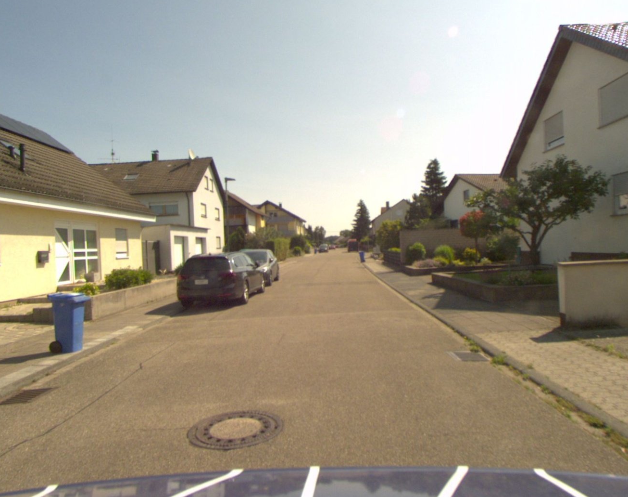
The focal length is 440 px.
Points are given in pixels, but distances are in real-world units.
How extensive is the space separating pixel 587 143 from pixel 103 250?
58.6ft

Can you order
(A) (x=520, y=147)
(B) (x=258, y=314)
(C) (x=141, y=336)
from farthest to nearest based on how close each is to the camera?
(A) (x=520, y=147) → (B) (x=258, y=314) → (C) (x=141, y=336)

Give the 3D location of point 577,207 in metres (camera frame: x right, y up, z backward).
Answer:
(6.95, 1.07, -11.53)

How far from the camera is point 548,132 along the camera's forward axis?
17.0 m

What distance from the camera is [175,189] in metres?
35.9

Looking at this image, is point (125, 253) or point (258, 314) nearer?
point (258, 314)

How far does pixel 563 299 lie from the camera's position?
6869 mm

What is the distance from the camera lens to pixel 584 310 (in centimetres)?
682

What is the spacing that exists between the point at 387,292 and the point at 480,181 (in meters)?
28.0

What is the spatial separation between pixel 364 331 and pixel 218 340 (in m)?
2.76

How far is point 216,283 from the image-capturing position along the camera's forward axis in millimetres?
11201

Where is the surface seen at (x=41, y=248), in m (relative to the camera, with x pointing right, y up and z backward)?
(-8.42, -0.01, -13.53)

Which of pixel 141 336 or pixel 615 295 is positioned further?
pixel 141 336

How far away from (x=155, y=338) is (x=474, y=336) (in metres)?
6.07

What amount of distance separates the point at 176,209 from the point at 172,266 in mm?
14806

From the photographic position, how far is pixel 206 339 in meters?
8.18

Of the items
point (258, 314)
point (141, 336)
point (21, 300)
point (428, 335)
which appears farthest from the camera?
point (21, 300)

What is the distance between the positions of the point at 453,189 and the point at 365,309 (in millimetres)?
34281

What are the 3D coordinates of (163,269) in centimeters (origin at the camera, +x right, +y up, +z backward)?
(-802, -112, -2334)

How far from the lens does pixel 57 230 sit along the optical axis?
1452 cm

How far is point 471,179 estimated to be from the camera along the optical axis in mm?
38998

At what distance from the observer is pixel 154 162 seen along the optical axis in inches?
1627

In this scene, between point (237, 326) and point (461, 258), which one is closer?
point (237, 326)
